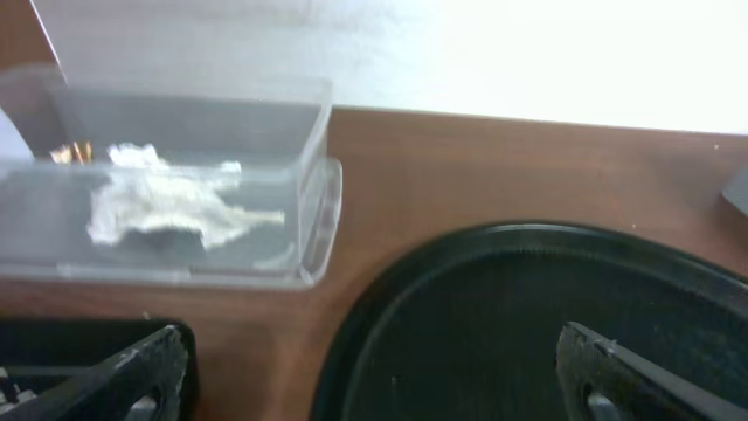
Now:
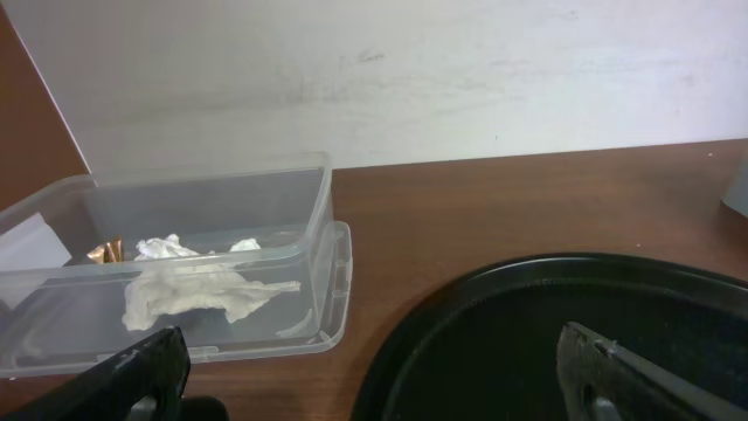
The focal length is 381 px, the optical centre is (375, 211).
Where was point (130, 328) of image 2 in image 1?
[95, 239]
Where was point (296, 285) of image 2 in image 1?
[280, 216]
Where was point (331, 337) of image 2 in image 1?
[311, 274]
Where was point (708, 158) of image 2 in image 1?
[715, 150]
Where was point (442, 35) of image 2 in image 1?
out of view
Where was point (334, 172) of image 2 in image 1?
[333, 107]
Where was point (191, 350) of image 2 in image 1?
[160, 270]
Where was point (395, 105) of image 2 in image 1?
[406, 45]
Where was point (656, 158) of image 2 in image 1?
[663, 143]
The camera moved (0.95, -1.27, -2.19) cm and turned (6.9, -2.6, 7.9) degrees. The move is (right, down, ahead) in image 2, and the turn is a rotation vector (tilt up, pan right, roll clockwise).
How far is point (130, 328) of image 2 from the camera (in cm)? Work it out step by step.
Match in image 1: (95, 239)
Lens distortion: small
Corrected for the turn = (95, 239) rotated by (-6.9, 2.6, -7.9) degrees = (124, 321)
Disparity in y = 321 - 328 = -7 px, too small to triangulate
Depth ~ 32.9 cm
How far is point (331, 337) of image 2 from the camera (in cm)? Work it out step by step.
Match in image 1: (311, 274)
Lens distortion: small
Corrected for the turn = (311, 274) rotated by (-6.9, 2.6, -7.9) degrees = (340, 329)
Disparity in x = 340 - 331 = 9 px, too small to triangulate
Depth ~ 30.9 cm
